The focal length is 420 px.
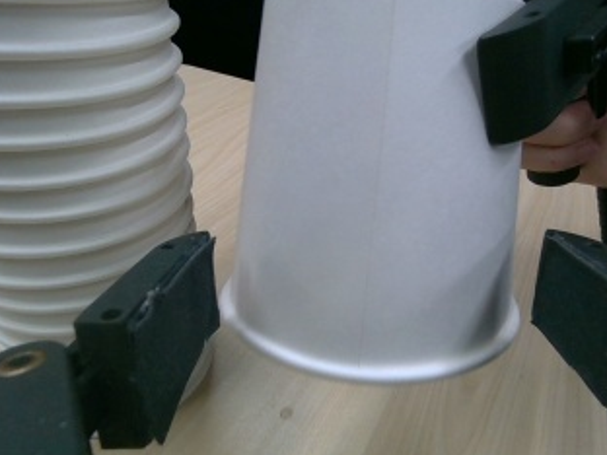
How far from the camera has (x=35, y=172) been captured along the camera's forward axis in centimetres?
12.2

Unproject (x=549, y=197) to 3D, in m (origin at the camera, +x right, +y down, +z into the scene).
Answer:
(0.238, -0.029, 0.390)

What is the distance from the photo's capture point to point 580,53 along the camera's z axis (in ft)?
0.27

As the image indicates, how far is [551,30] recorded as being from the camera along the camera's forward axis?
7.6 cm

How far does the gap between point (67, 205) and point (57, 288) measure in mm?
34

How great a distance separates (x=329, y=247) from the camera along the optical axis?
91mm

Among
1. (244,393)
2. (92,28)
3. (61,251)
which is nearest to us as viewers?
(92,28)

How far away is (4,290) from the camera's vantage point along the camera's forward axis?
0.15 metres

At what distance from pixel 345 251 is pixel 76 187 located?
0.09 metres

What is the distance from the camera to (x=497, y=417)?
213mm

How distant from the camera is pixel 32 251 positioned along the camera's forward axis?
13.4 cm

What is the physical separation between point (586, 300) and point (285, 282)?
0.06 m

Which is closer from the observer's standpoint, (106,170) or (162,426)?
(162,426)

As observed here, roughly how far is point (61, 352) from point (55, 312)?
99mm

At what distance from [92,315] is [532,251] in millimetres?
333

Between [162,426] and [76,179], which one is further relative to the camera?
[76,179]

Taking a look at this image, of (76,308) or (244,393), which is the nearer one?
(76,308)

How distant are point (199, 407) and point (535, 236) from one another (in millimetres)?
289

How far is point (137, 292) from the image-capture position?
7.4cm

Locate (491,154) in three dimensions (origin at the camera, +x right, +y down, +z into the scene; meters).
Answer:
(0.041, -0.016, 0.088)

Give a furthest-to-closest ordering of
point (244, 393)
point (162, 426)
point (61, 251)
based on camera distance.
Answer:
point (244, 393) > point (61, 251) > point (162, 426)

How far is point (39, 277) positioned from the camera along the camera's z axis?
0.467 feet

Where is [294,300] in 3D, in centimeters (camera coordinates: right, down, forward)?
(-0.2, 1.7, 9.6)
